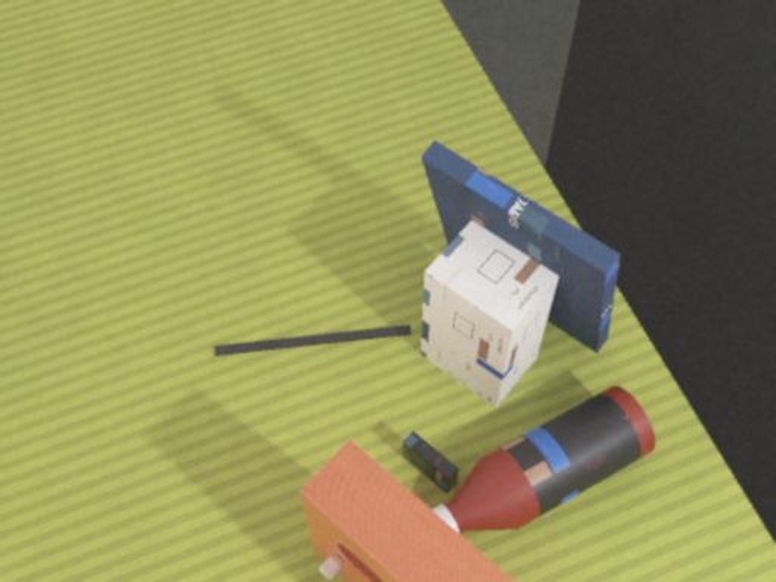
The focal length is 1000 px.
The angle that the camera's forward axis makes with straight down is 30 deg.
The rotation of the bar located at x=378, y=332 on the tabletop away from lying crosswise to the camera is 7 deg.
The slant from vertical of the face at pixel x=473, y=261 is 90 deg.
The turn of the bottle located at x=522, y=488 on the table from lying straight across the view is 29 deg.
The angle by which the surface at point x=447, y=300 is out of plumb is 0 deg.
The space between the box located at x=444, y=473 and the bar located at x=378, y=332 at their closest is 10.9 centimeters.
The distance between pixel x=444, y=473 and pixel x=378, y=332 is 16.2 centimeters.
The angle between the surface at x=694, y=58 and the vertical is 0 deg.
